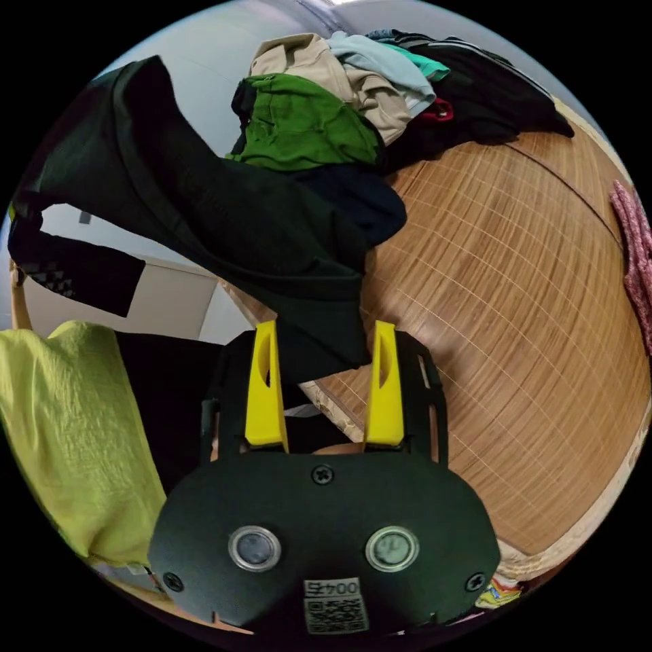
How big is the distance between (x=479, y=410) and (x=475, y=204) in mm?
497

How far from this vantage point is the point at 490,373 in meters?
0.328

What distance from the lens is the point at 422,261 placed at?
40.3 centimetres

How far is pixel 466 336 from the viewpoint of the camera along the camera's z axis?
1.174 feet

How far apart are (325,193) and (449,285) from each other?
0.397 meters

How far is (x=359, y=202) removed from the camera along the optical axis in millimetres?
427

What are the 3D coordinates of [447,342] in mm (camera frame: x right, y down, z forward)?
(275, 28, 379)

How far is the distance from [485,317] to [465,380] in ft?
0.491

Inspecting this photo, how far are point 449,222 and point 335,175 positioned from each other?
0.317 meters

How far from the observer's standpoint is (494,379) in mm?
321

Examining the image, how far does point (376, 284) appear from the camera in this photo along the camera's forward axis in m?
0.462

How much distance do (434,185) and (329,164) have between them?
0.284m

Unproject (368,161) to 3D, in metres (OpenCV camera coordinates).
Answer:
(0.107, -0.434, 0.365)

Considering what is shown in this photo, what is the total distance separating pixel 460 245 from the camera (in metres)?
0.352

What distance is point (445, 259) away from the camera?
0.374 m

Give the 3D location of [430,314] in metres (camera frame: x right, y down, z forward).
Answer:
(0.240, -0.037, 0.398)

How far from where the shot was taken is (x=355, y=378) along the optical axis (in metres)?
0.403

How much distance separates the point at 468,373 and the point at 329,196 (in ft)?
1.848
